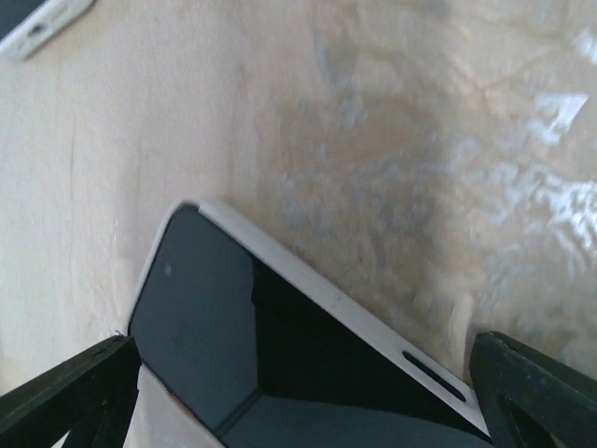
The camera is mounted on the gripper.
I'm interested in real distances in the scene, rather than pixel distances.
Please determine how far apart pixel (x=355, y=230) and pixel (x=165, y=112) are. Answer: 85 mm
Between pixel (x=278, y=240) and pixel (x=144, y=317), how much farther out is the latter? Answer: 34 mm
which of pixel (x=553, y=430) and pixel (x=427, y=305) does the camera see from farther away Answer: pixel (x=427, y=305)
